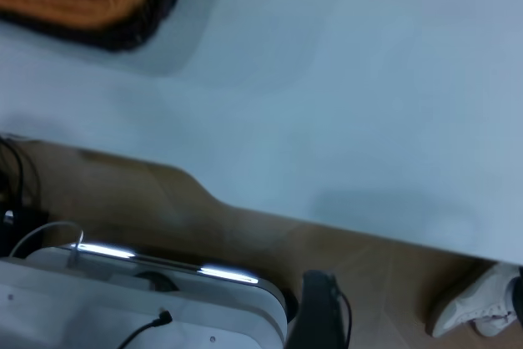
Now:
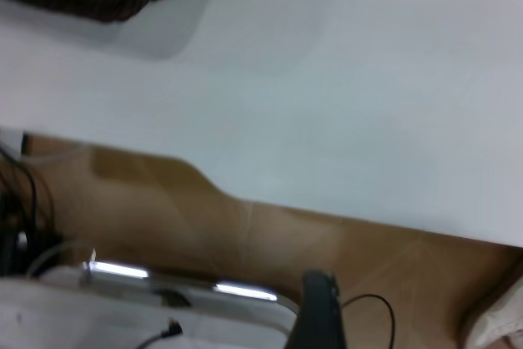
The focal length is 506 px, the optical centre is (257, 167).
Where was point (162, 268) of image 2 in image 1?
[146, 247]
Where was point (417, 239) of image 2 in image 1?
hidden
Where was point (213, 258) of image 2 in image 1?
[197, 240]
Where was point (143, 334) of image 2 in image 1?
[131, 317]
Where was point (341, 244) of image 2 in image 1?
[321, 230]
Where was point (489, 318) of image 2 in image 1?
[458, 304]
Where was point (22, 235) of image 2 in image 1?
[9, 212]
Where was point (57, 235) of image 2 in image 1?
[42, 212]
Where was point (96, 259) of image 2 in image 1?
[83, 240]
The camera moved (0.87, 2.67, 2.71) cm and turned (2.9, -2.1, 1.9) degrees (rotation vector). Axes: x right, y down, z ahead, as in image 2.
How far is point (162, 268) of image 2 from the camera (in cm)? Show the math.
Match in image 1: (146, 247)
Lens distortion: small
With the camera's turn undone = (146, 247) rotated by (-2.9, 2.1, -1.9) degrees = (167, 276)
Shift in y = 276 - 268 = 8 px, too small to triangulate
Depth ≈ 109.4 cm
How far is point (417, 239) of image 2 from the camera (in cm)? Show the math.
Match in image 1: hidden, so can't triangulate
Depth ≈ 102.3 cm
